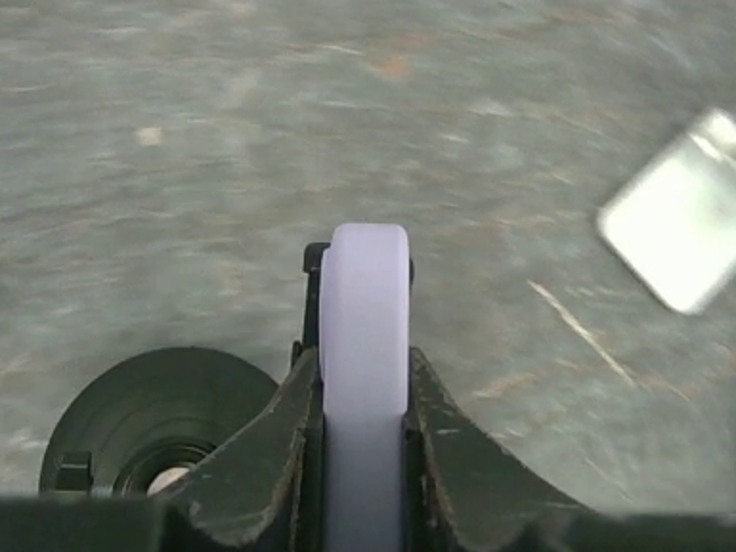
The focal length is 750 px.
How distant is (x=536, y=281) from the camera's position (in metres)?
0.372

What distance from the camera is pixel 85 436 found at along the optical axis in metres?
0.307

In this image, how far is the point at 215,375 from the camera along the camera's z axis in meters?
0.324

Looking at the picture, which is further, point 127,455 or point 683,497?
point 683,497

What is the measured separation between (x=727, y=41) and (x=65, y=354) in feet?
1.288

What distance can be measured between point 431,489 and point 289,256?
0.278 metres

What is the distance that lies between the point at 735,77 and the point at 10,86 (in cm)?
38.6

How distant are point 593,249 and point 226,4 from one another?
0.226m

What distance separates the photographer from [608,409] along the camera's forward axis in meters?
0.361

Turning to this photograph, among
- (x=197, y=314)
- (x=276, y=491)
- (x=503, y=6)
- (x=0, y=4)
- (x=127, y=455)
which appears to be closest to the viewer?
(x=276, y=491)

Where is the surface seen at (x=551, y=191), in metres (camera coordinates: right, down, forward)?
(0.095, -0.043, 0.385)

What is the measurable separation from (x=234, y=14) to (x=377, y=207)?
12.5 cm

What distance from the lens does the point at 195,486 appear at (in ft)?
0.271

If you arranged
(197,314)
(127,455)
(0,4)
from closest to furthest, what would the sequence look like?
(127,455) → (197,314) → (0,4)

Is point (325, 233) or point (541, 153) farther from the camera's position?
point (541, 153)

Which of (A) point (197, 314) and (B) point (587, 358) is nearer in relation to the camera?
(A) point (197, 314)

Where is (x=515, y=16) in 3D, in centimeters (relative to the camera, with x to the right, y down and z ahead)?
(8.1, -14.3, 40.9)

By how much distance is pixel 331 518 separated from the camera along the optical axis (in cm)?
10.5

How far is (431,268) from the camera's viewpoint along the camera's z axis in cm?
36.5

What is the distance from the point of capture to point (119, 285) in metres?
0.341

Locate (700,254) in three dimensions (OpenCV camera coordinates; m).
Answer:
(0.170, -0.011, 0.381)

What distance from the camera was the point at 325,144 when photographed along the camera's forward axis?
37.3cm

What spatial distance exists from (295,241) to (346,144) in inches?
2.26
